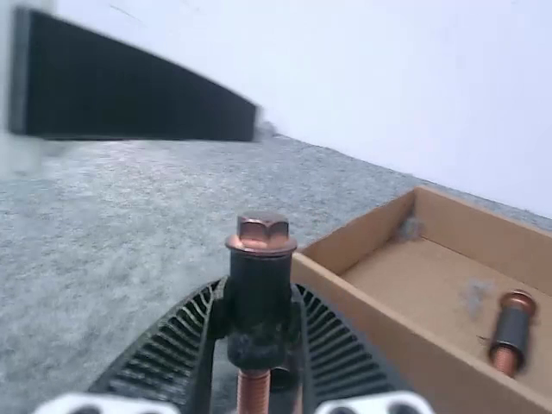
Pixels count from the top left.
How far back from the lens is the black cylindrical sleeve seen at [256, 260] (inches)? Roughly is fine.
around 4 in

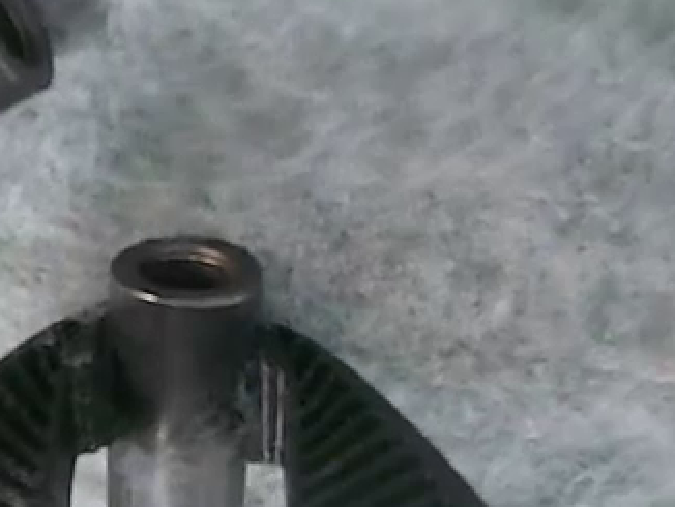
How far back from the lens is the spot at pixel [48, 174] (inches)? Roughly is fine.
around 4 in

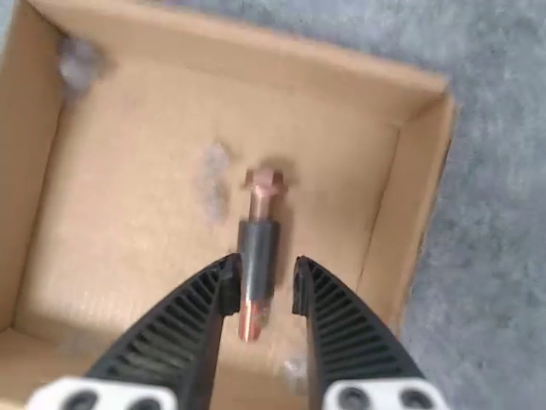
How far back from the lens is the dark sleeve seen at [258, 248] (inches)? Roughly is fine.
around 7 in

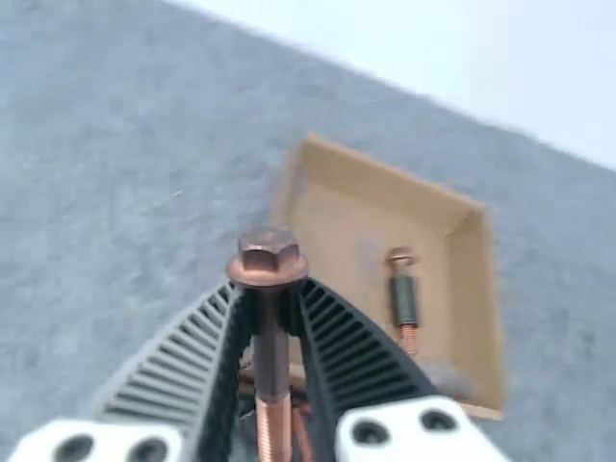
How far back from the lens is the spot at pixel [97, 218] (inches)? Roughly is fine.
around 10 in

